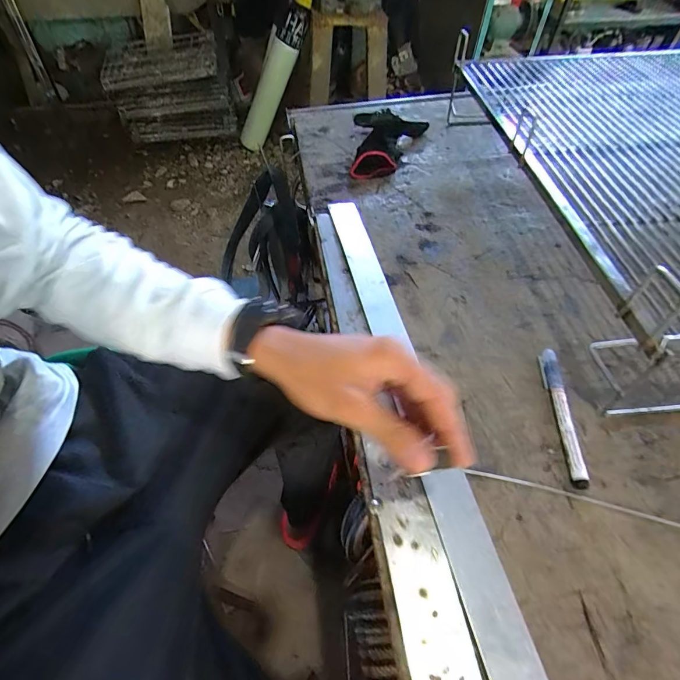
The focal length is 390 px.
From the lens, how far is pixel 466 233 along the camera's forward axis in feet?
1.789

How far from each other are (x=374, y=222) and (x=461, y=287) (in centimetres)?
16.6

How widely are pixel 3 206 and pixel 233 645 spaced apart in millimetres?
411

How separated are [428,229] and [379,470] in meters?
0.346

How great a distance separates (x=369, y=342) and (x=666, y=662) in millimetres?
293

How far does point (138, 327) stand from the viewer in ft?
1.008

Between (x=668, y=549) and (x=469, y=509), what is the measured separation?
15.3 centimetres

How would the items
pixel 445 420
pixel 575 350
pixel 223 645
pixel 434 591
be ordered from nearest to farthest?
1. pixel 445 420
2. pixel 434 591
3. pixel 223 645
4. pixel 575 350

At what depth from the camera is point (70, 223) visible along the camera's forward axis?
33.3 centimetres

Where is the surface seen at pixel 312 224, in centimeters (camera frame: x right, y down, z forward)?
(-3.9, -16.5, 56.1)

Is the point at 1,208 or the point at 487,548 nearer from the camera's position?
the point at 1,208

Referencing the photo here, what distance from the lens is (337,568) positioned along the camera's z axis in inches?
35.90

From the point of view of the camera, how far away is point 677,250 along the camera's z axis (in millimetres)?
406

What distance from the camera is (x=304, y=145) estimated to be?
694 mm

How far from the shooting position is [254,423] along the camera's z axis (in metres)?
0.523

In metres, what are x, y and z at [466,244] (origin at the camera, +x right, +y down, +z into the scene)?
(0.170, -0.129, 0.532)

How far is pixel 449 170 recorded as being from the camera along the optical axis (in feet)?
2.095

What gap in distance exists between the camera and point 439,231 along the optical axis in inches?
21.52

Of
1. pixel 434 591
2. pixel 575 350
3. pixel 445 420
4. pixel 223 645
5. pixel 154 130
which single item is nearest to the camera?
pixel 445 420

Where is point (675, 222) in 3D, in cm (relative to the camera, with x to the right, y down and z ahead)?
(34.6, -12.1, 40.5)

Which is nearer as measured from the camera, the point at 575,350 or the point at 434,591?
the point at 434,591

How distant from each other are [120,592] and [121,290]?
25.8 centimetres
